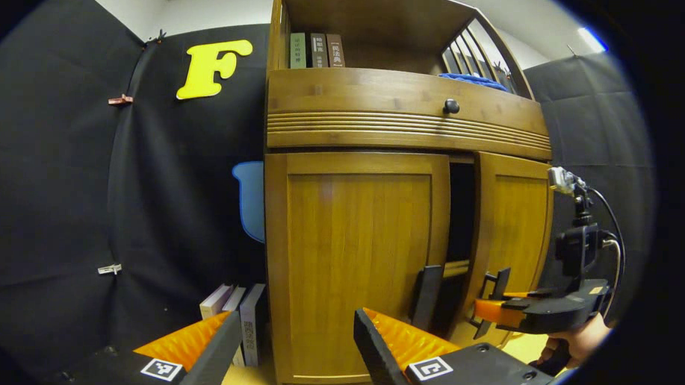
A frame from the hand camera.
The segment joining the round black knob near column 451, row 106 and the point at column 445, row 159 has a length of 95 millimetres.
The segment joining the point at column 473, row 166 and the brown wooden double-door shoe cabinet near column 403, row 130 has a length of 142 millimetres.
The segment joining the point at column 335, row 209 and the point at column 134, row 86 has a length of 984 millimetres.
